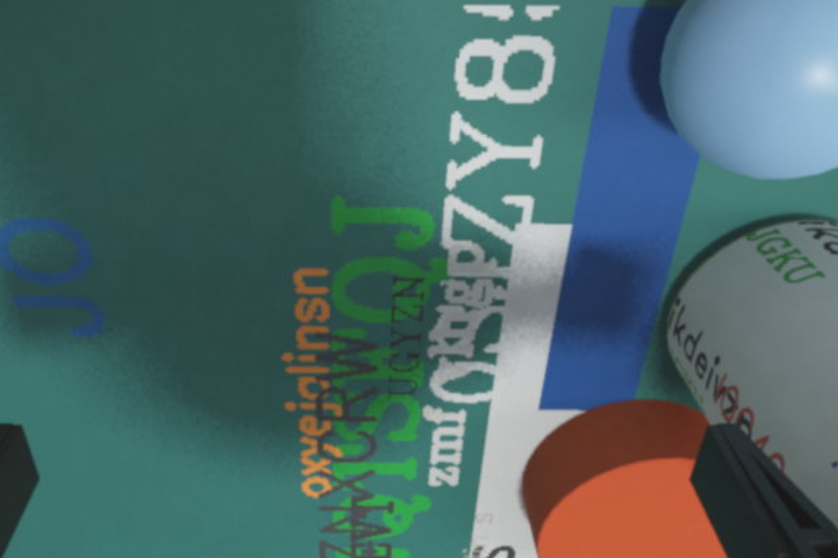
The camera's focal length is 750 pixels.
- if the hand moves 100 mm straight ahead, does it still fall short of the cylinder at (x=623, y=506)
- No
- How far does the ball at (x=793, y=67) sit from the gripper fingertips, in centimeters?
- 9.3 cm
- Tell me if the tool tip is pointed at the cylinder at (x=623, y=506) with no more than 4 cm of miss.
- No
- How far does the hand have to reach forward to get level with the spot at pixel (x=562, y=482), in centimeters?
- 5.3 cm
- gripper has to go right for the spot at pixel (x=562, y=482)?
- Yes
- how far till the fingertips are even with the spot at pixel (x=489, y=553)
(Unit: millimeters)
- 71 mm
